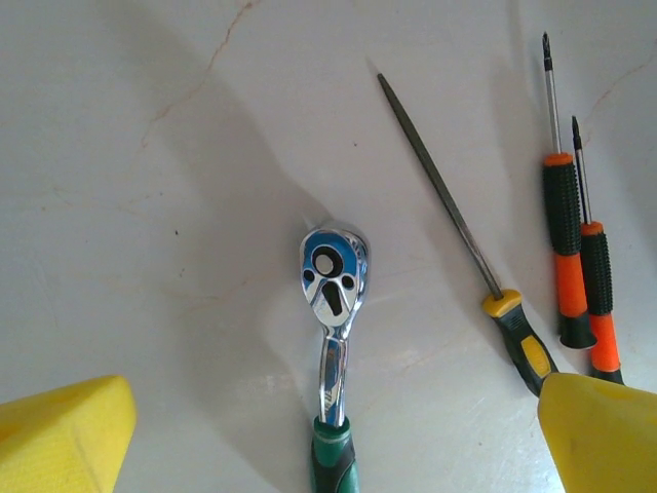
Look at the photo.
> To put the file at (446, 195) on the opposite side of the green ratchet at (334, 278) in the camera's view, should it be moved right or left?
Left
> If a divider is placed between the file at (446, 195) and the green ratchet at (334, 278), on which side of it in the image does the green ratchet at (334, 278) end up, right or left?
Left
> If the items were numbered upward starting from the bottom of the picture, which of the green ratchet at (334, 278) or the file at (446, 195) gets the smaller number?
The green ratchet
